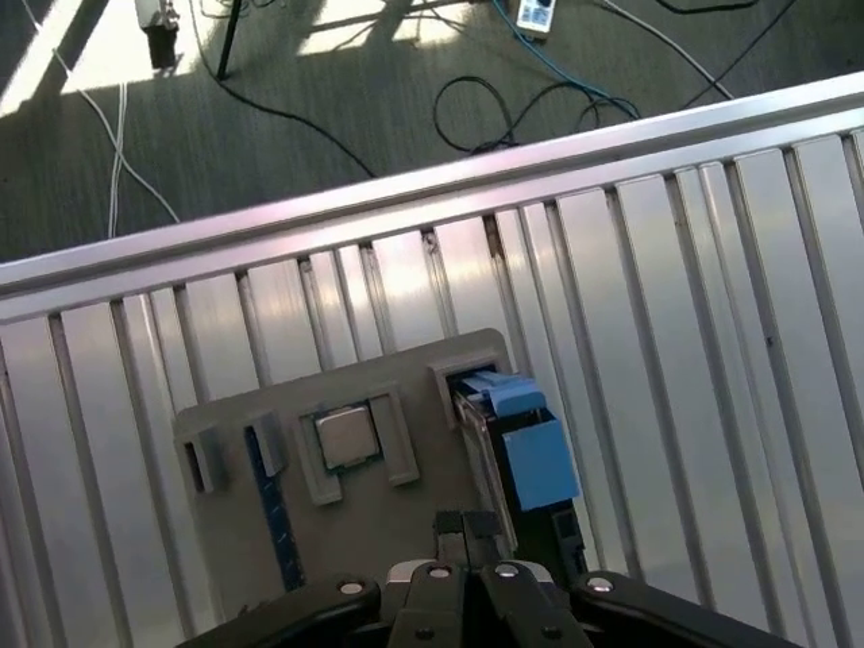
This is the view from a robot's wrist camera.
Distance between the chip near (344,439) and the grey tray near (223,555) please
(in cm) 10.7 centimeters
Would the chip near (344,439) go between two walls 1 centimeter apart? no
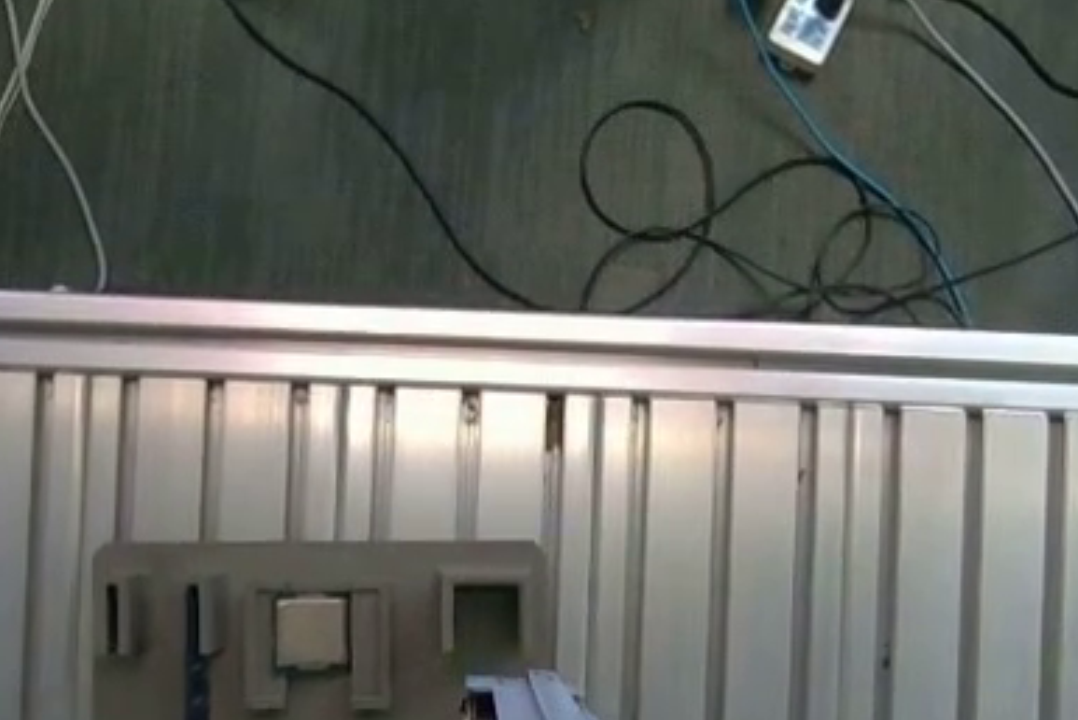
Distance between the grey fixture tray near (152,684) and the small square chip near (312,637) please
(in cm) 7.8 centimeters
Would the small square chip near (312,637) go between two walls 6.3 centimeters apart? yes
